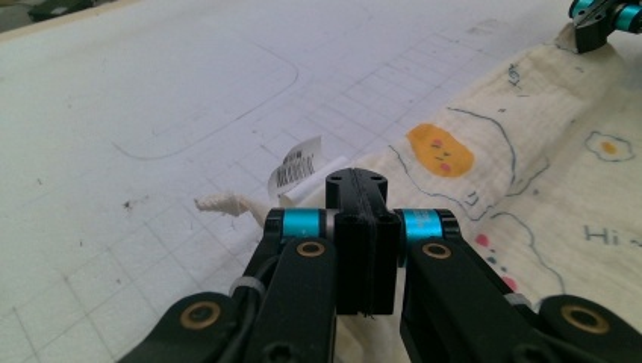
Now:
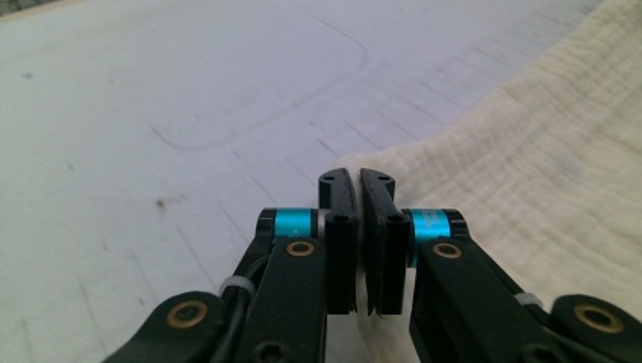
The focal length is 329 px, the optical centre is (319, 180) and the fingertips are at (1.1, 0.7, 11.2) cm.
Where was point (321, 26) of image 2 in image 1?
[259, 50]
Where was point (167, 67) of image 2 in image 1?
[122, 91]
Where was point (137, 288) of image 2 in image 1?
[113, 271]
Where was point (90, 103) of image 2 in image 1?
[51, 127]
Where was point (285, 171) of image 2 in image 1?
[234, 172]
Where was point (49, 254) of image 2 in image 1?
[29, 255]
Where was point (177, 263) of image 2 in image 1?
[147, 250]
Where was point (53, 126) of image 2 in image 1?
[18, 148]
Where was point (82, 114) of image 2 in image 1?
[45, 136]
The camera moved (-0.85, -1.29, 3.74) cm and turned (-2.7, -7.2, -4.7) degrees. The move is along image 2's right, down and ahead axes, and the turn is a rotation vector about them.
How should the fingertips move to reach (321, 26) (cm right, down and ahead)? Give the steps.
Match in image 1: (259, 50)
Lens distortion: small
Corrected for the turn = (259, 50) rotated by (2.7, 7.2, 4.7) degrees = (312, 31)
Parallax in x = 312 - 321 = -9 px, too small to triangulate
Depth: about 24.5 cm
Right of the camera = (x - centre x) * depth / focal length = (321 - 319) * 24.5 / 329 = 0.1 cm
Down from the camera = (y - centre y) * depth / focal length = (26 - 180) * 24.5 / 329 = -11.5 cm
Offset = (right, down, depth) - fingertips = (0.1, -11.5, 24.5) - (1.1, 0.7, 11.2) = (-1.0, -12.2, 13.3) cm
Would closing now pinch that exact spot? no
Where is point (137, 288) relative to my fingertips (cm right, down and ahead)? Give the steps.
Match in image 1: (113, 271)
Lens distortion: small
Corrected for the turn = (113, 271) rotated by (2.7, 7.2, 4.7) degrees = (163, 235)
Parallax in y = 235 - 288 = -53 px
Pixels from centre = 235 - 180 = 55 px
Depth = (focal length * move down - pixels from centre * move ahead) / parallax = (329 * (-1.29) - 55 * 3.74) / (-53) = (-424.41 - 205.7) / (-53) = -630.11 / (-53) = 11.9 cm
Right of the camera = (x - centre x) * depth / focal length = (137 - 319) * 11.9 / 329 = -6.6 cm
Down from the camera = (y - centre y) * depth / focal length = (288 - 180) * 11.9 / 329 = 3.9 cm
Offset = (right, down, depth) - fingertips = (-6.6, 3.9, 11.9) - (1.1, 0.7, 11.2) = (-7.7, 3.2, 0.7) cm
Would closing now pinch that exact spot? no
